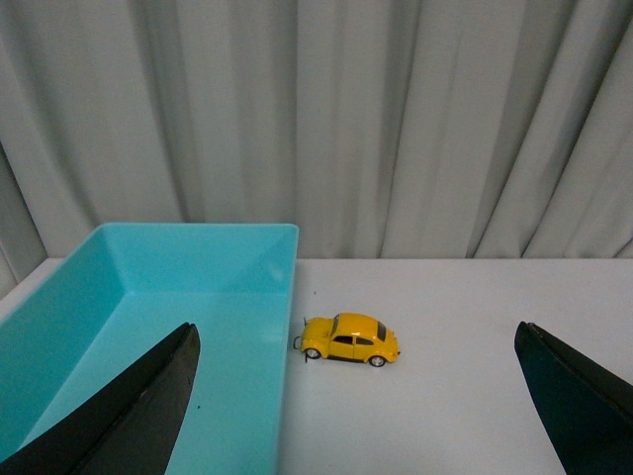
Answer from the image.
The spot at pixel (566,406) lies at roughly 8.3 cm from the camera.
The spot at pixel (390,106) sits 47.9 cm from the camera.
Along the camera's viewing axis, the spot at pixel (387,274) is 57.6 cm out.
